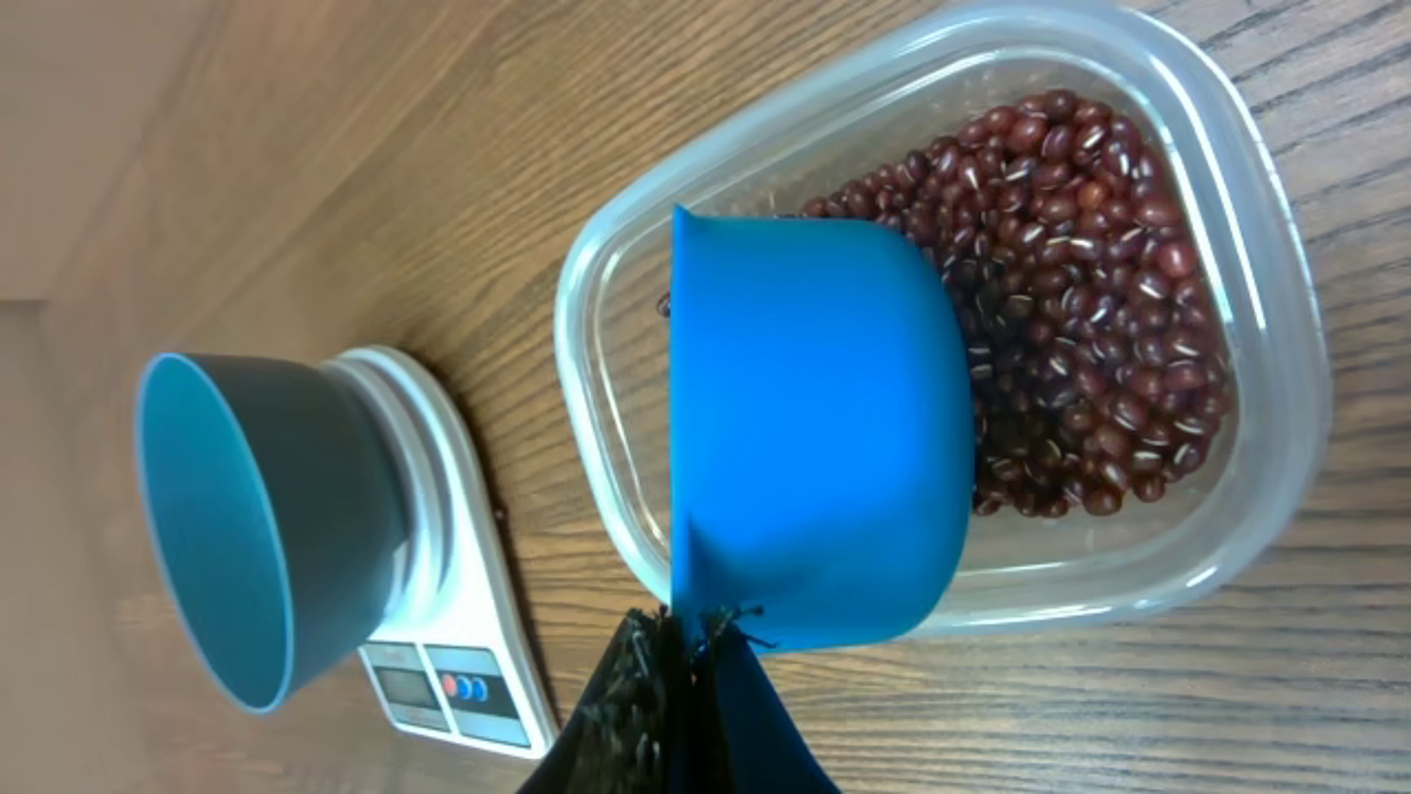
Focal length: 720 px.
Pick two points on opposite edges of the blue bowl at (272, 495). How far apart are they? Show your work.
Physical size ≈ 14.0 cm
Opposite edges: (240, 357), (312, 678)
Size in the image = √((312 - 240)² + (678 - 357)²) = 329 px
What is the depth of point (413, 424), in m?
0.34
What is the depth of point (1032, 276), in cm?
15.3
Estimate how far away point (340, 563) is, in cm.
29.2
